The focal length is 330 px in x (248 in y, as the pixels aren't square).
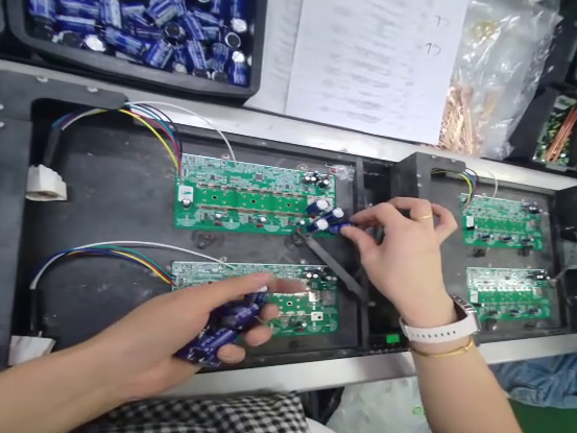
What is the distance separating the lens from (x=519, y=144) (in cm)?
51.6

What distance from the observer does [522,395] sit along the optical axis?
1.907 feet

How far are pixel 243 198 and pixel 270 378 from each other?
24.1cm

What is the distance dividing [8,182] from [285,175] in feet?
0.718

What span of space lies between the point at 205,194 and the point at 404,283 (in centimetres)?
21.4

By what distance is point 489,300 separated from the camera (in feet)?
1.295

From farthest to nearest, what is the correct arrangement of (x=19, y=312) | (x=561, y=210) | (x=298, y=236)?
(x=561, y=210) → (x=298, y=236) → (x=19, y=312)

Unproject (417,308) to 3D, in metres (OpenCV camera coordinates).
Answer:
(0.108, 0.101, 0.252)

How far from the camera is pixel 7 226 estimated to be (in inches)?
9.37

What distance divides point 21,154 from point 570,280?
0.651 m

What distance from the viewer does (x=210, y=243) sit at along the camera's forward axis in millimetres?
314

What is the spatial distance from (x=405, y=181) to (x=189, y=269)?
0.879 ft

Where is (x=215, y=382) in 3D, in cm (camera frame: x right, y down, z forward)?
(-7.1, 20.9, 28.3)

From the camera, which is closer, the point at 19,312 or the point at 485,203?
the point at 19,312

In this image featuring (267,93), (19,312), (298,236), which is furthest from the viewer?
(267,93)

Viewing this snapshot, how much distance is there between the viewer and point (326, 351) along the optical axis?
29.5 cm

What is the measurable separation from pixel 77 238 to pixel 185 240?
82 mm

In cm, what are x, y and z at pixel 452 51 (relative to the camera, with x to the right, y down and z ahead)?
(21.4, -27.6, 47.5)

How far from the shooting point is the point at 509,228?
0.453 meters

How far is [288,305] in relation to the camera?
0.312 metres

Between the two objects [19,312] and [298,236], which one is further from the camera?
[298,236]

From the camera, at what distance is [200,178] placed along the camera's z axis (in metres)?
0.337
